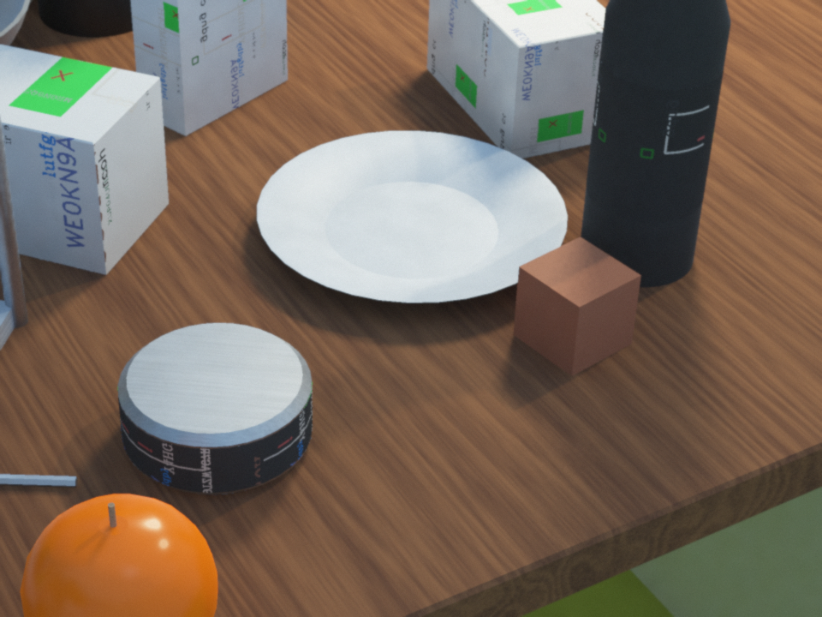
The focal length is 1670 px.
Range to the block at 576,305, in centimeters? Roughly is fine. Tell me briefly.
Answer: Depth: 77 centimetres.
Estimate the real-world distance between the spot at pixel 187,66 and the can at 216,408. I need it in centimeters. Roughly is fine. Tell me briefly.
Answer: About 29 centimetres, straight-line.
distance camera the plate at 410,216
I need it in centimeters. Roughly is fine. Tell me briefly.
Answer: Maybe 90 centimetres.
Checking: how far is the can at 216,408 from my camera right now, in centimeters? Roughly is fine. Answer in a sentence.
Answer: The depth is 72 centimetres.
